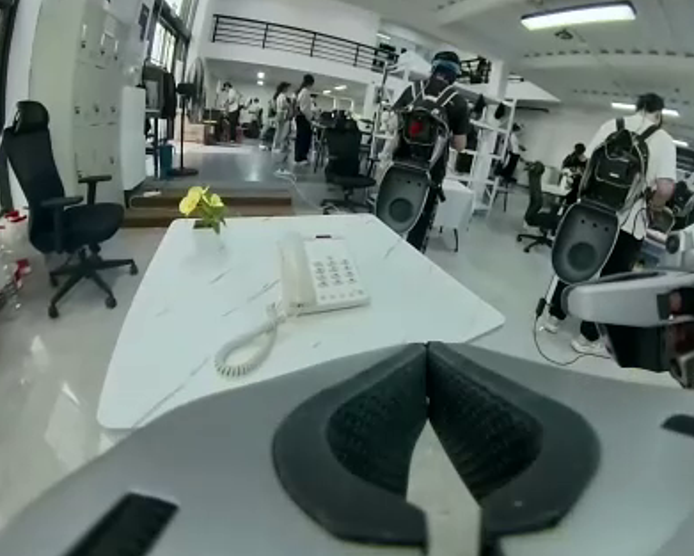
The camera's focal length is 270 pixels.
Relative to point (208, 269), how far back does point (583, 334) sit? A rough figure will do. 2 ft
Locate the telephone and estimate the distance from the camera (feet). (318, 276), 2 ft
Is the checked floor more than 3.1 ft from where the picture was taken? Not found
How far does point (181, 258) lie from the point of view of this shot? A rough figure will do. 2 ft
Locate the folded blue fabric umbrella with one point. Folded blue fabric umbrella not visible
